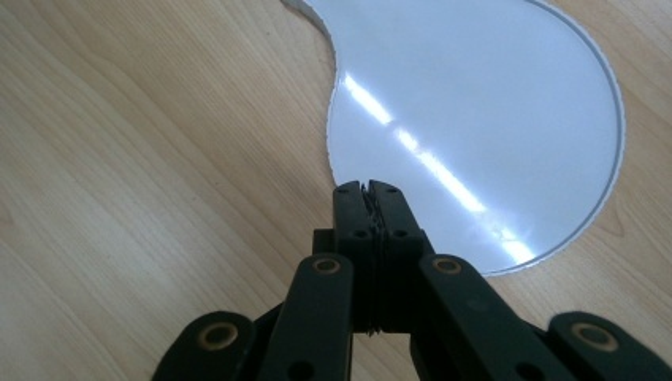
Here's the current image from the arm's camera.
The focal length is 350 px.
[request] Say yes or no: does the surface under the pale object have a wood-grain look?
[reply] Yes, it does.
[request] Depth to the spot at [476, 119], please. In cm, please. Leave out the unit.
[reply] 20.2
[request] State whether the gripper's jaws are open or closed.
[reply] Closed
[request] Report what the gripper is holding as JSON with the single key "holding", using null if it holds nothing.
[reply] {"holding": null}
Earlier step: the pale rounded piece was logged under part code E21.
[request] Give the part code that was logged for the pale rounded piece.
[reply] E21
